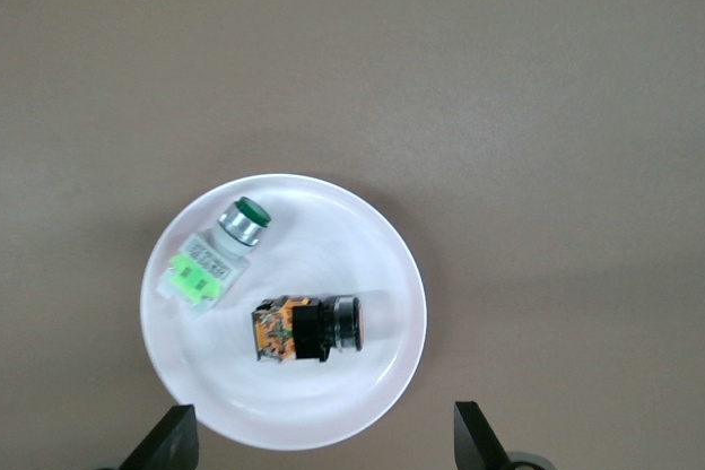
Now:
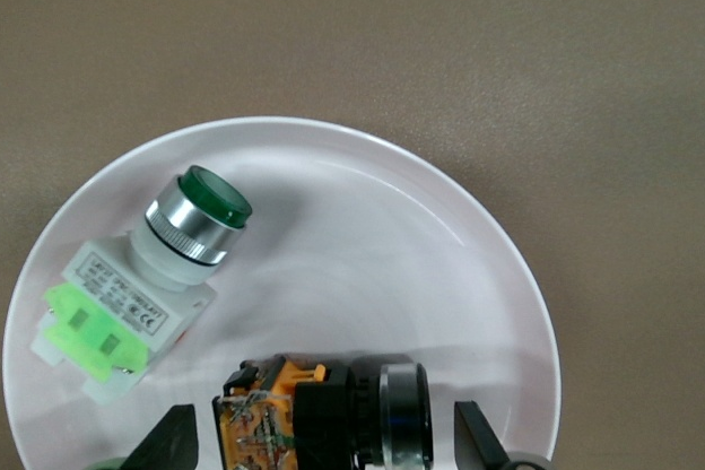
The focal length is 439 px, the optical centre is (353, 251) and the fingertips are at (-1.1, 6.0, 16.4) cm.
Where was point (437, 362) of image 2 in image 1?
[366, 298]
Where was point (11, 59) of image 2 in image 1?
[143, 139]
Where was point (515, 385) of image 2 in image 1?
[406, 312]
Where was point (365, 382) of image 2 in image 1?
[327, 306]
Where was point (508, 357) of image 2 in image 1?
[402, 296]
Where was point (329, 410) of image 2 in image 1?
[309, 317]
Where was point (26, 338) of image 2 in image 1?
[153, 284]
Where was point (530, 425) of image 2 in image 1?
[413, 332]
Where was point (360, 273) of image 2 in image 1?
[327, 252]
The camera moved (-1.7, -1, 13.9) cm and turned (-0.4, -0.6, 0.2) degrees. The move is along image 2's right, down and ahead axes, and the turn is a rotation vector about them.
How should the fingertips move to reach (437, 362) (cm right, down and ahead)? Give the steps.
In image 1: (366, 298)
Lens distortion: small
Without the rotation = (366, 298) rotated by (0.4, 0.6, -0.2) degrees = (371, 295)
Parallax in y = 295 − 362 = -67 px
Pixels from centre = 295 − 251 = 44 px
Depth = (focal length × move down − pixels from centre × move ahead) ÷ parallax = (439 × (-1) − 44 × 13.9) ÷ (-67) = (-439 − 611.6) ÷ (-67) = -1050.6 ÷ (-67) = 15.7 cm
Right of the camera = (x − centre x) × depth ÷ focal length = (437 − 353) × 15.7 ÷ 439 = 3.0 cm
Down from the camera = (y − centre y) × depth ÷ focal length = (362 − 251) × 15.7 ÷ 439 = 4.0 cm
From the fingertips = (right, down, depth) − fingertips = (3.0, 4.0, 15.7) − (-1.1, 6.0, 16.4) = (4.1, -2.0, -0.7) cm
Would closing now pinch that exact spot? no
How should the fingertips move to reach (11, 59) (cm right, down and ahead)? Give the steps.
In image 1: (143, 139)
Lens distortion: small
Without the rotation = (143, 139) rotated by (0.4, 0.6, -0.2) degrees = (148, 137)
Parallax in x = 148 − 11 = 137 px
Pixels from centre = 148 − 353 = -205 px
Depth = (focal length × move right − pixels from centre × move ahead) ÷ parallax = (439 × (-1.7) − (-205) × 13.9) ÷ 137 = (-746.3 − (-2849.5)) ÷ 137 = 2103.2 ÷ 137 = 15.4 cm
Right of the camera ≈ -12.2 cm
Down from the camera ≈ -6.8 cm
From the fingertips = (right, down, depth) − fingertips = (-12.2, -6.8, 15.4) − (-1.1, 6.0, 16.4) = (-11.1, -12.8, -1.0) cm
Would closing now pinch that exact spot? no
